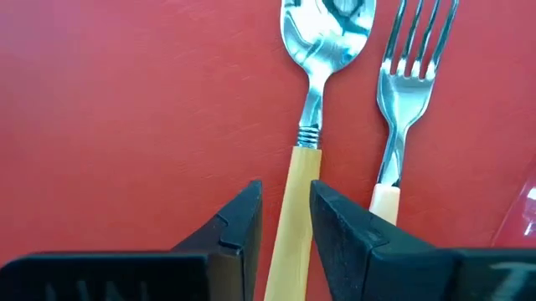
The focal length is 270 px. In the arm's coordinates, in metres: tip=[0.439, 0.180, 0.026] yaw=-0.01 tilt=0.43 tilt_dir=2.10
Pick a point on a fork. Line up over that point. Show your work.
Fork: at (410, 76)
Going straight down, the gripper lands at: (299, 191)
Gap right in the image: about 0.051 m
Gap up in the image: about 0.055 m
Image right, in the arm's axes = (cos(yaw), sin(yaw)) = (cos(-0.01), sin(-0.01)) = (1.000, -0.010)
Image up, in the arm's axes = (-sin(yaw), cos(yaw)) = (0.010, 1.000)
Move = gap right * image right + gap up * image up = 0.051 * (1.000, -0.010) + 0.055 * (0.010, 1.000) = (0.052, 0.054) m
New position = tip + move = (0.439, 0.180) + (0.052, 0.054) = (0.491, 0.234) m
Length of the move = sqrt(0.052^2 + 0.054^2) = 0.075 m
Lined up before moving (within 0.02 m)? 0.075 >= 0.02, so no
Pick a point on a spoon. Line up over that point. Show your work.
Spoon: at (322, 50)
Going straight down, the gripper lands at: (299, 191)
Gap right in the image: about 0.010 m
Gap up in the image: about 0.067 m
Image right, in the arm's axes = (cos(yaw), sin(yaw)) = (cos(-0.01), sin(-0.01)) = (1.000, -0.010)
Image up, in the arm's axes = (-sin(yaw), cos(yaw)) = (0.010, 1.000)
Move = gap right * image right + gap up * image up = 0.010 * (1.000, -0.010) + 0.067 * (0.010, 1.000) = (0.011, 0.067) m
New position = tip + move = (0.439, 0.180) + (0.011, 0.067) = (0.450, 0.247) m
Length of the move = sqrt(0.011^2 + 0.067^2) = 0.068 m
Lined up before moving (within 0.02 m)? 0.068 >= 0.02, so no
